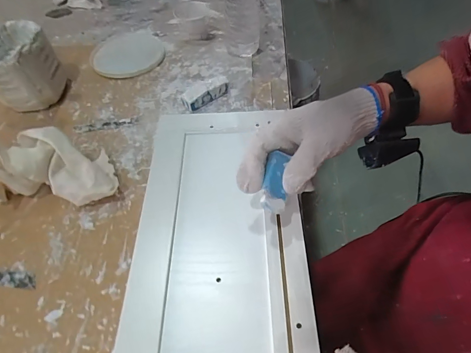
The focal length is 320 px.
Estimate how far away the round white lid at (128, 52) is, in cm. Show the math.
Opposite edges: (91, 64), (164, 46)
Physical size ≈ 13.2 cm
Size in pixels = √((164 − 91)² + (64 − 46)²) = 75 px
Distance = focal length × physical size / size in pixels = 320 × 13.2 / 75 = 56.3 cm
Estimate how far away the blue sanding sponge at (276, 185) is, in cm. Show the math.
Opposite edges: (279, 150), (272, 212)
Physical size ≈ 6.0 cm
Size in pixels = √((279 − 272)² + (212 − 150)²) = 62 px
Distance = focal length × physical size / size in pixels = 320 × 6.0 / 62 = 31.0 cm
